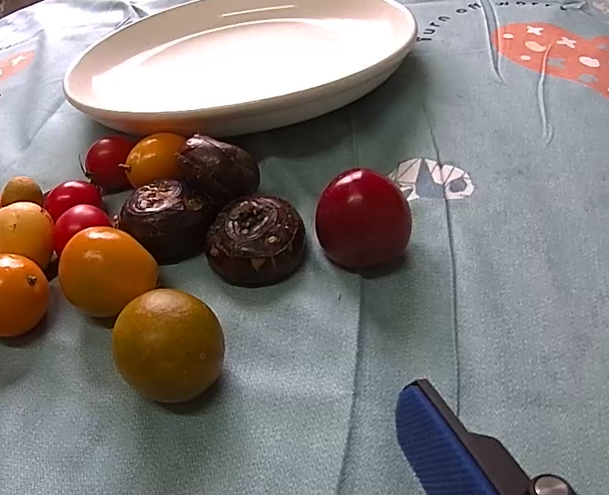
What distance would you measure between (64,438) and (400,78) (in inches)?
10.92

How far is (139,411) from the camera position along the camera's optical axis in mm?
160

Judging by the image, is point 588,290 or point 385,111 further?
point 385,111

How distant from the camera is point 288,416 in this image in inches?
6.04

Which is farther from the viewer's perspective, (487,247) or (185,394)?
(487,247)

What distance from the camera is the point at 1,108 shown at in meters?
0.36

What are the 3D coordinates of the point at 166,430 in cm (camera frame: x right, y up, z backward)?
(-4.5, -6.3, -15.5)

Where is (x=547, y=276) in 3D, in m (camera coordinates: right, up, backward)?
(0.096, -0.011, -0.176)

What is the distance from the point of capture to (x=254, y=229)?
20.0 cm

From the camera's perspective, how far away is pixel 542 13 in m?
0.36

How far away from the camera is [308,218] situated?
22.3cm

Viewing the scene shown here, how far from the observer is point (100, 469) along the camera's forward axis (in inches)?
5.62

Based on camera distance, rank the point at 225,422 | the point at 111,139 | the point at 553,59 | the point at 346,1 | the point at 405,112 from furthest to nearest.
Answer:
the point at 346,1 → the point at 553,59 → the point at 405,112 → the point at 111,139 → the point at 225,422

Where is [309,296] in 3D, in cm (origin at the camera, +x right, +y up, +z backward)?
(0.2, -1.9, -19.1)

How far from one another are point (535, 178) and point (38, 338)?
9.37 inches

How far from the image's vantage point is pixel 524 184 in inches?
8.42

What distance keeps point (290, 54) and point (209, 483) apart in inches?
11.80

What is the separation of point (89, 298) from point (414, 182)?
155 millimetres

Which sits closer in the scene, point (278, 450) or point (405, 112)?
point (278, 450)

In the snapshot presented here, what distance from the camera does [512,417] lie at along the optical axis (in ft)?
0.46

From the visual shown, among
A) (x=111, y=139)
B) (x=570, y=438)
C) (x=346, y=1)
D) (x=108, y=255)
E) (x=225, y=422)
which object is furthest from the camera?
(x=346, y=1)

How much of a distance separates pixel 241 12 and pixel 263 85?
143 mm

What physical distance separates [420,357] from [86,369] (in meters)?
0.13
